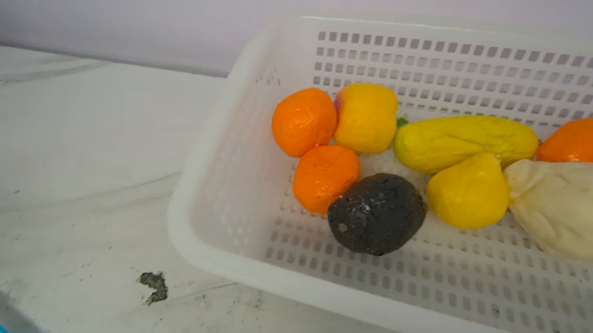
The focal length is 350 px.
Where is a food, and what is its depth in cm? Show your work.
Pixel: (467, 143)
Opposite edges: (394, 151), (535, 133)
Apparent size = √((535 - 394)² + (151 - 133)²) = 142 px
Physical size ≈ 11.7 cm
Depth = focal length · physical size / apparent size = 350 · 11.7 / 142 = 28.8 cm
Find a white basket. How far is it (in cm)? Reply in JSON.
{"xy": [189, 202], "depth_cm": 21.0}
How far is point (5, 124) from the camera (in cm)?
43.8
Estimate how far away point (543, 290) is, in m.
0.261
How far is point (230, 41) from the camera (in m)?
0.457
